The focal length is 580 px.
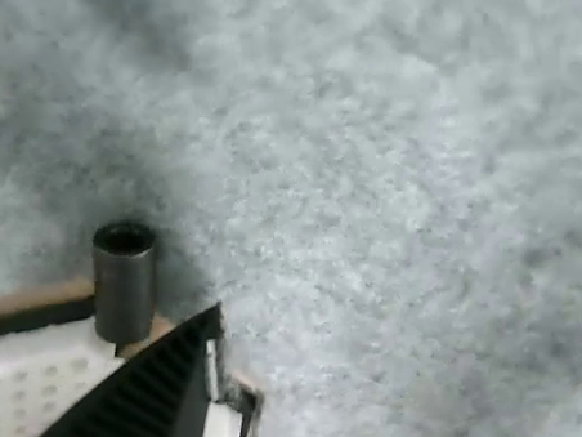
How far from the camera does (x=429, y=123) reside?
0.151 metres

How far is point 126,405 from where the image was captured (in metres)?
0.096

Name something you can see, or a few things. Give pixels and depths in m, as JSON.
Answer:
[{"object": "black sleeve", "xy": [125, 276], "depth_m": 0.166}]

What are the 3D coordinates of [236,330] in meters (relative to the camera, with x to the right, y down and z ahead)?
(-0.018, 0.037, 0.188)

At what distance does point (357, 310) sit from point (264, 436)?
0.067 m

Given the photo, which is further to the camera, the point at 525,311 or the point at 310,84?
the point at 525,311

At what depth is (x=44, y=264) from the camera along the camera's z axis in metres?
0.180

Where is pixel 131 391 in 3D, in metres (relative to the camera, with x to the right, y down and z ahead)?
(-0.028, 0.030, 0.100)

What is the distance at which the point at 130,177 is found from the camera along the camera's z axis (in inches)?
6.45

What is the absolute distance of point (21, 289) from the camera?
0.610 feet

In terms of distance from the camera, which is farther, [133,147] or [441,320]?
[441,320]

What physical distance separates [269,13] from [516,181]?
0.077m

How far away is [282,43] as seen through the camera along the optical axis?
14.3 centimetres

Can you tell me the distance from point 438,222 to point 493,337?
45 millimetres

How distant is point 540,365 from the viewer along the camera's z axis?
0.614ft

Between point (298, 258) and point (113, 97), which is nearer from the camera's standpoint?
point (113, 97)

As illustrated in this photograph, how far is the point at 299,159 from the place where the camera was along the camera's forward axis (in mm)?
158

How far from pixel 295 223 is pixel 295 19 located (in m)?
0.056
